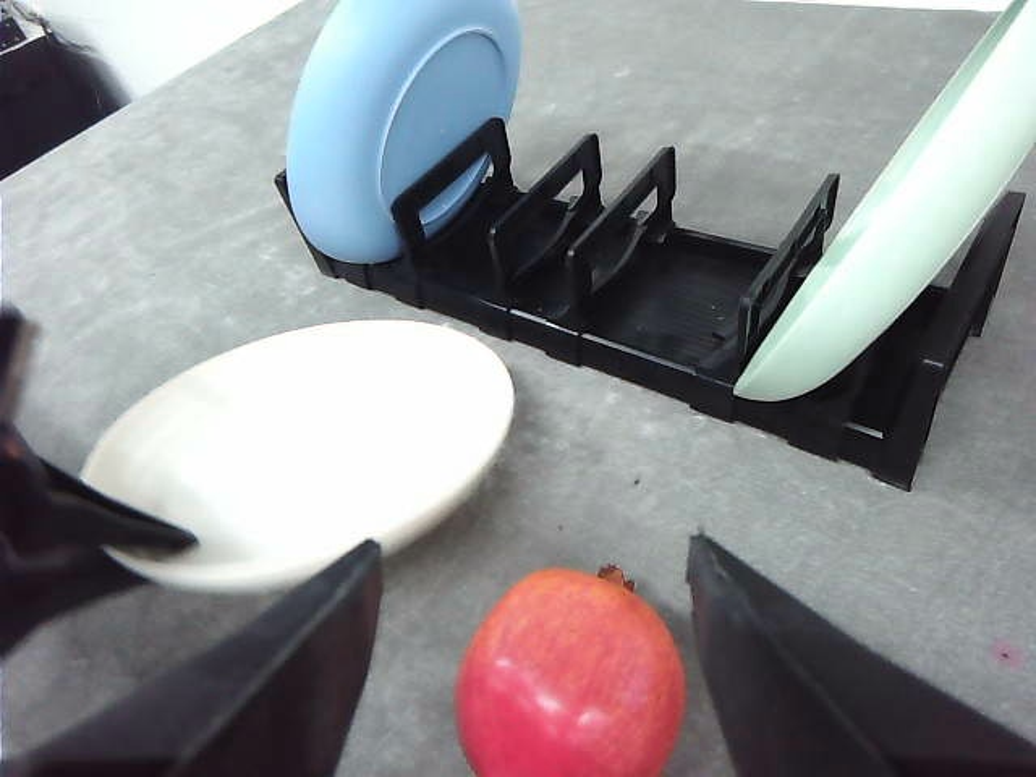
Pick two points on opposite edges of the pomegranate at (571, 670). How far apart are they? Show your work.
Real span ~ 7.5 cm
Endpoints: (460, 670), (683, 670)
Span in pixels = 683 - 460 = 223 px
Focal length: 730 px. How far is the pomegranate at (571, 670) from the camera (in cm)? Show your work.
Depth = focal length * real span / span in pixels = 730 * 7.5 / 223 = 24.6 cm
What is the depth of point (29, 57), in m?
1.287
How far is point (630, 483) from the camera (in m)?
0.353
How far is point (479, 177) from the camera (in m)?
0.484
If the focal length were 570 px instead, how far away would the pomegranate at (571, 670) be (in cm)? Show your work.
Depth = focal length * real span / span in pixels = 570 * 7.5 / 223 = 19.2 cm
